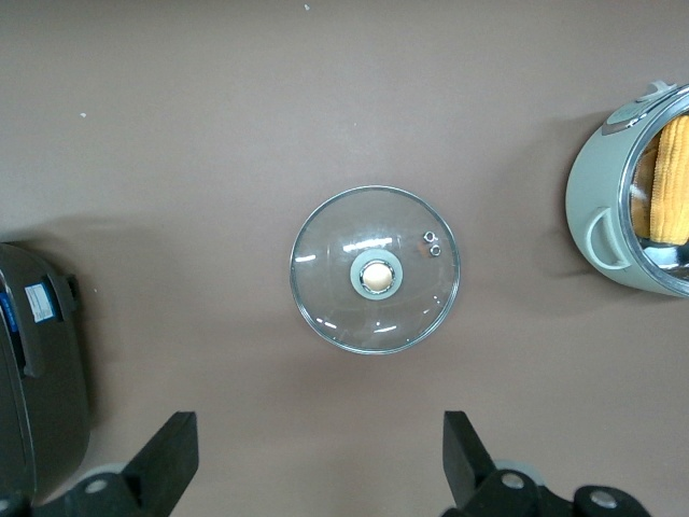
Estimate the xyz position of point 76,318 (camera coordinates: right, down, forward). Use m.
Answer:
(-0.395, 0.080, 0.603)

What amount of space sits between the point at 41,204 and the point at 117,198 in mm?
110

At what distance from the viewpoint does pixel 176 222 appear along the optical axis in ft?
1.918

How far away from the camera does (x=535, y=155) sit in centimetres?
56.8

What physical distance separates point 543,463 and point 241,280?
1.724 ft

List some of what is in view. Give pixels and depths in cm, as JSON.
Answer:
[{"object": "lid", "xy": [375, 269], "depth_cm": 55.6}, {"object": "pot", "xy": [586, 204], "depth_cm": 50.9}]

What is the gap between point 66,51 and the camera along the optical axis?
0.557m

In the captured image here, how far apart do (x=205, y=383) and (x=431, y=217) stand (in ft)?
1.337

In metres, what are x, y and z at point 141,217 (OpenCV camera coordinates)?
(-0.290, -0.065, 0.584)

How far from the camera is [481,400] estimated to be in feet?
2.008

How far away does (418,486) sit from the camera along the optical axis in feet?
2.067

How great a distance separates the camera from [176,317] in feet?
1.973

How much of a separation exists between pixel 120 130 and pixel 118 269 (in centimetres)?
19.4

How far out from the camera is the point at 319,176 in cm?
57.5

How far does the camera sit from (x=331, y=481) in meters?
0.630

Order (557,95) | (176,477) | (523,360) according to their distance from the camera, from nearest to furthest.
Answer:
(176,477), (557,95), (523,360)

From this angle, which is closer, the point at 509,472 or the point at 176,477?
the point at 509,472

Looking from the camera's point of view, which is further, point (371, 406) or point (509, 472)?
point (371, 406)
